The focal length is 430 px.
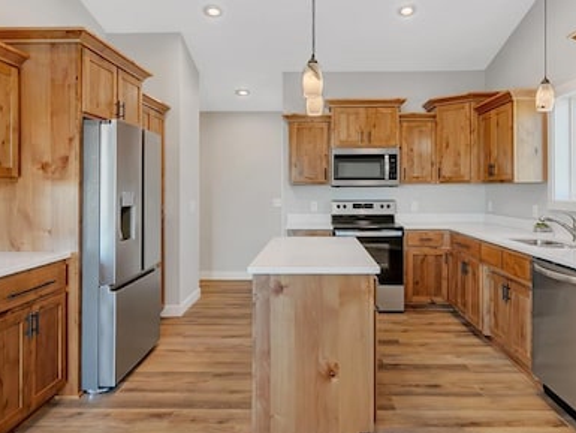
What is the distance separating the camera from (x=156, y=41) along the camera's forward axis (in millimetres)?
4507

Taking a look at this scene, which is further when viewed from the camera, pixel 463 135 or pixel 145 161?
pixel 463 135

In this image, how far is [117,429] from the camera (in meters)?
2.57

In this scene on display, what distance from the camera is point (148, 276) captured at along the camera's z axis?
353 centimetres

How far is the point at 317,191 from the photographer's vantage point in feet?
17.4

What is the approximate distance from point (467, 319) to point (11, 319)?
3655mm

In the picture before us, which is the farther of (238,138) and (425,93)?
(238,138)

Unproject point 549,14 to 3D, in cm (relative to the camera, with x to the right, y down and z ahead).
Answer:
(241, -186, 368)

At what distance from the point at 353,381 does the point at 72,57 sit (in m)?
2.58

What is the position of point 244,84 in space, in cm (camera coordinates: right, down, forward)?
(-55, -172, 554)

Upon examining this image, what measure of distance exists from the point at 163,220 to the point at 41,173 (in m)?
1.86

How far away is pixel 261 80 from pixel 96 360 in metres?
3.73

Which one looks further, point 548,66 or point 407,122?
point 407,122

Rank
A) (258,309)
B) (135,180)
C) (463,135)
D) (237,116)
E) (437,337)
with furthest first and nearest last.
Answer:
(237,116)
(463,135)
(437,337)
(135,180)
(258,309)

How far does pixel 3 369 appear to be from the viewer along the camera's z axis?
2.37m

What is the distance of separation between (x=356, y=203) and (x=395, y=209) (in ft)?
1.60

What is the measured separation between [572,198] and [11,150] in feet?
13.9

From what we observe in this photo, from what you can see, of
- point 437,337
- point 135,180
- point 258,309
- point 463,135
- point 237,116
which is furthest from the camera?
point 237,116

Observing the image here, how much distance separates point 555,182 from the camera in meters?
3.69

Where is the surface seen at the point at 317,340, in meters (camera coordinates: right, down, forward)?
(0.16, 0.62, 2.22)

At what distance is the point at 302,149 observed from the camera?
510 centimetres

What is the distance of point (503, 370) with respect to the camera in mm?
3152

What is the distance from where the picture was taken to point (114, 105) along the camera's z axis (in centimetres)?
328
